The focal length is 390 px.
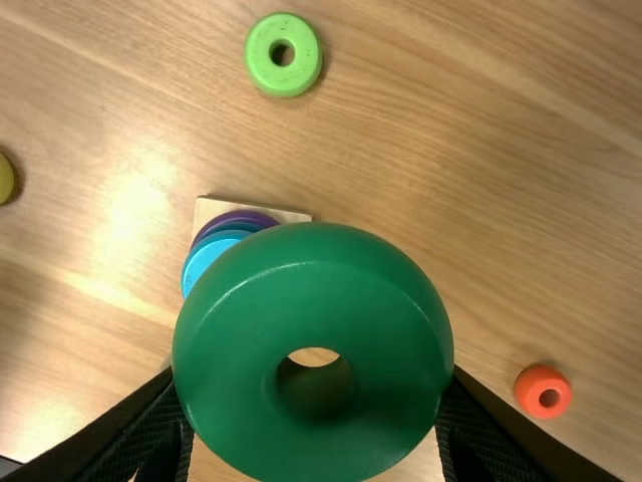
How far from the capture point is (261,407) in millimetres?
78

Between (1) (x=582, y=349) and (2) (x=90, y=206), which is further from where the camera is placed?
(1) (x=582, y=349)

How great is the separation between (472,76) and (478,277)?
0.15 metres

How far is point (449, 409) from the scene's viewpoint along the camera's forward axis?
3.31 inches

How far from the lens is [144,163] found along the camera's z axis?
28.8cm

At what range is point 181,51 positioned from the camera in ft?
0.89

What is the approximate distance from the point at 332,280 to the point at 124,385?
12.71 inches

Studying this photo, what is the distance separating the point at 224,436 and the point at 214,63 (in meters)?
0.26

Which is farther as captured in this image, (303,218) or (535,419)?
(535,419)

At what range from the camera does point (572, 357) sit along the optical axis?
0.33 metres

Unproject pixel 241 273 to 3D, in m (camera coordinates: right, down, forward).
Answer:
(-0.013, 0.006, 0.070)

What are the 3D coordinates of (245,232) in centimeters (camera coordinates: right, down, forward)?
(-4.2, -0.6, 23.5)

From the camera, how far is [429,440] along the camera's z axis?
34.3 cm

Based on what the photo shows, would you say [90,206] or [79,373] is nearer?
[90,206]

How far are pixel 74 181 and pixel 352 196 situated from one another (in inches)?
8.22

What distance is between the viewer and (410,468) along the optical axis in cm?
34.9

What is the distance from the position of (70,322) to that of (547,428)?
0.42 m

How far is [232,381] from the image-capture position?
0.251ft

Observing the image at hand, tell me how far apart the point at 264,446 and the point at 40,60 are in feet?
1.03

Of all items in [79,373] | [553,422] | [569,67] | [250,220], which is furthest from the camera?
[553,422]

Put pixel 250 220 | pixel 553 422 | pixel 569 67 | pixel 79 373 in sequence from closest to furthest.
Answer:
pixel 250 220, pixel 569 67, pixel 79 373, pixel 553 422

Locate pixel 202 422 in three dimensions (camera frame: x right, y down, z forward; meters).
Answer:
(-0.023, 0.037, 0.080)

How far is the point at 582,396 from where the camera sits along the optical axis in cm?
33.8
